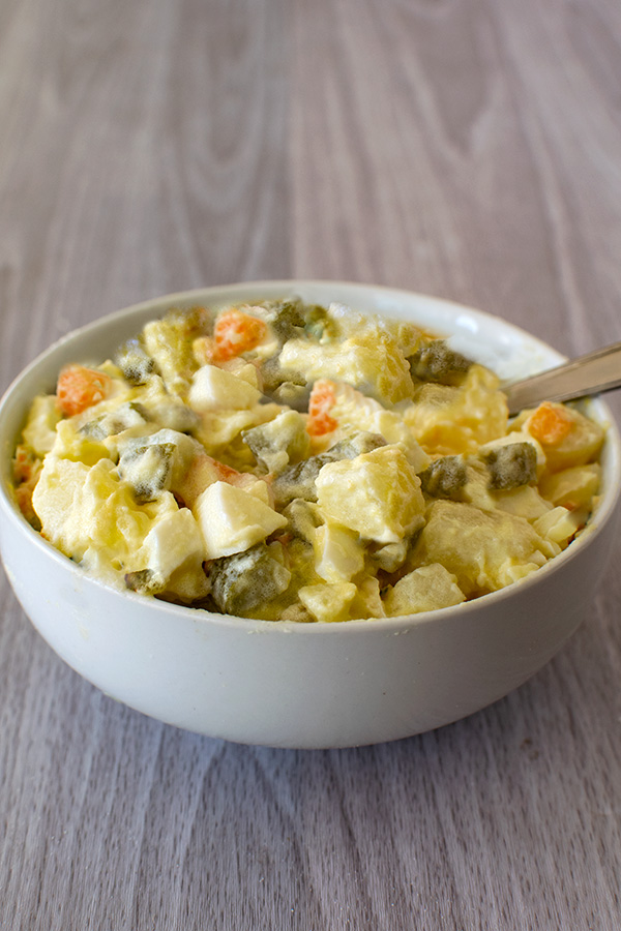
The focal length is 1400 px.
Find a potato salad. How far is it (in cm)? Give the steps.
Position in the image: (299, 467)
Edges: (18, 450), (597, 483)
Size in pixels = √((597 − 18)² + (483 − 450)²) = 580 px
True size ≈ 14.1 cm
Depth = focal length × true size / size in pixels = 1400 × 14.1 / 580 = 34.0 cm
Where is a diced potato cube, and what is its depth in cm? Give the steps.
Position in the image: (480, 545)
Edges: (420, 534), (555, 554)
Size in pixels = √((555 − 420)² + (554 − 534)²) = 136 px
True size ≈ 3.2 cm
Depth = focal length × true size / size in pixels = 1400 × 3.2 / 136 = 32.9 cm
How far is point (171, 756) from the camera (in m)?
0.347
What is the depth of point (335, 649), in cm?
30.3
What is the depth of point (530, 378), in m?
0.387
